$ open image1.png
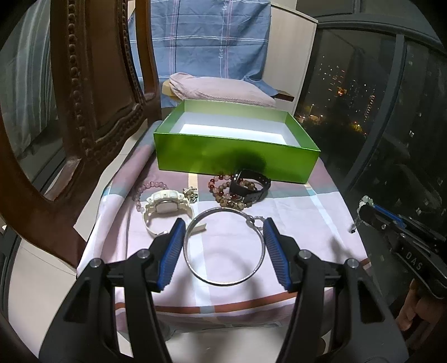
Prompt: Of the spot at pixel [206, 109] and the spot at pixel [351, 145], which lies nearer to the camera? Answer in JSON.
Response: {"estimate": "spot at pixel [206, 109]"}

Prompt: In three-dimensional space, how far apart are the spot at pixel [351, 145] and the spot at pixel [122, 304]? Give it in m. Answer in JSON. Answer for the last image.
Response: {"estimate_m": 1.042}

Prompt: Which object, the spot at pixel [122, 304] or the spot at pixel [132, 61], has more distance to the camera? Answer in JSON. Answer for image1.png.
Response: {"estimate": "spot at pixel [132, 61]"}

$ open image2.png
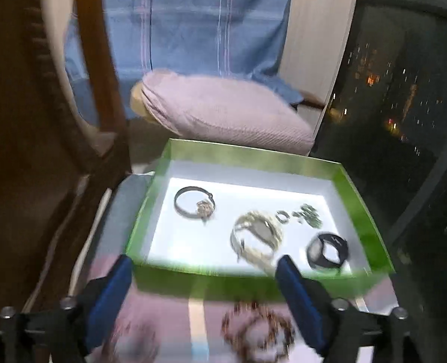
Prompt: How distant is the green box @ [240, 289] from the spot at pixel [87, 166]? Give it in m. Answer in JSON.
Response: {"estimate_m": 0.186}

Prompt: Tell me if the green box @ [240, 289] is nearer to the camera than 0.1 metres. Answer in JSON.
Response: {"estimate": false}

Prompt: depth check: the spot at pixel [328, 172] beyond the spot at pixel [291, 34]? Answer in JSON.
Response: {"estimate": false}

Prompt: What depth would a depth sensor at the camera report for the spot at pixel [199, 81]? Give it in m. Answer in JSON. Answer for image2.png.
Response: {"estimate_m": 0.574}

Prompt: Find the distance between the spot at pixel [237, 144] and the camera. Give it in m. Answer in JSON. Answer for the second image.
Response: {"estimate_m": 0.400}

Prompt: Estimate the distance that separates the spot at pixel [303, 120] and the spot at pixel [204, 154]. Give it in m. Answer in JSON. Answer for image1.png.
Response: {"estimate_m": 1.196}

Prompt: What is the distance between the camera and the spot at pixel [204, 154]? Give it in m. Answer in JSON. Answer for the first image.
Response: {"estimate_m": 0.264}

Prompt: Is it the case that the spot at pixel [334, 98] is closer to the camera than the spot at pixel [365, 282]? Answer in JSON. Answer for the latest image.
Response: {"estimate": false}

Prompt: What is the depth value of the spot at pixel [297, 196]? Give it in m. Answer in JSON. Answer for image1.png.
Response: {"estimate_m": 0.272}

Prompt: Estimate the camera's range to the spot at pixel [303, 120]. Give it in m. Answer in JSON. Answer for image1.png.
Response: {"estimate_m": 1.183}

